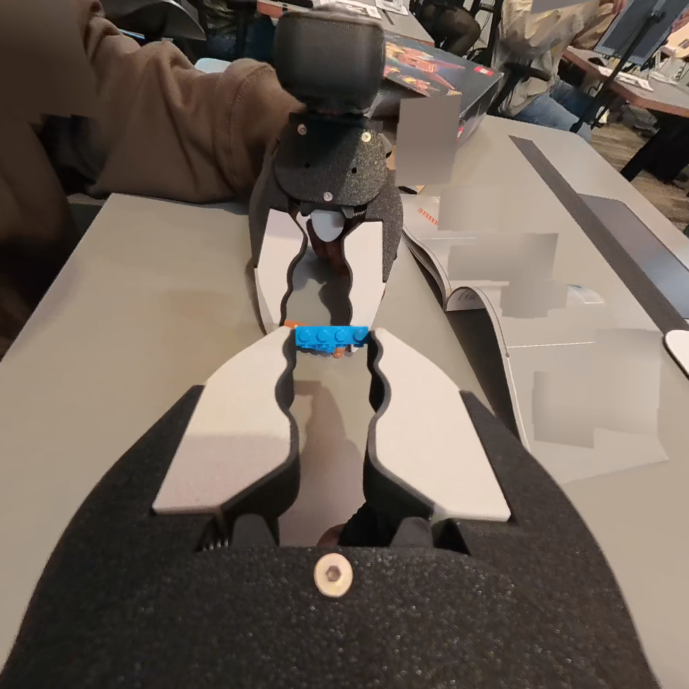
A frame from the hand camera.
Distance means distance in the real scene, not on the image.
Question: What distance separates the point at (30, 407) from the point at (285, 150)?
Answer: 8.6 in

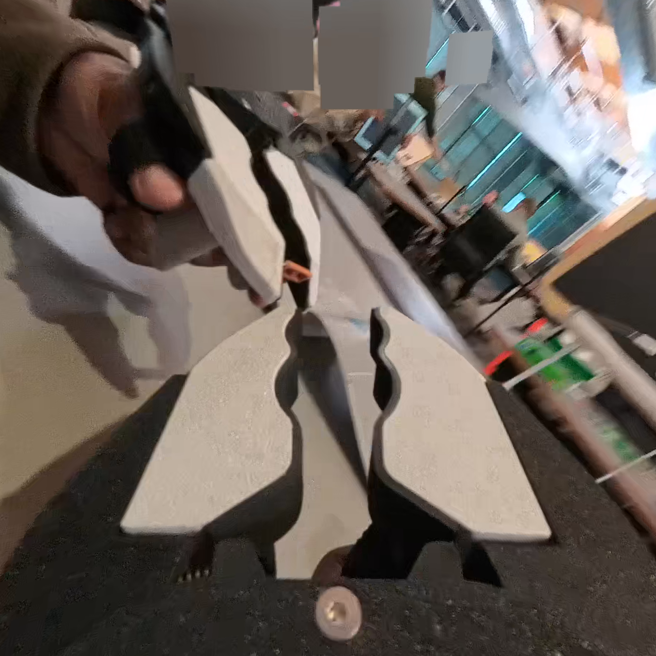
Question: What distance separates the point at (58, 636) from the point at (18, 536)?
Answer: 4.8 in

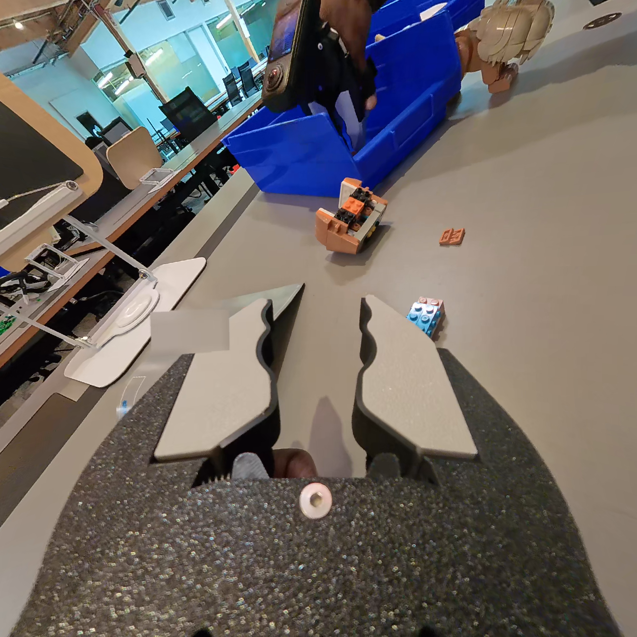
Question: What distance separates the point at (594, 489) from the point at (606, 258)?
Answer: 5.3 in

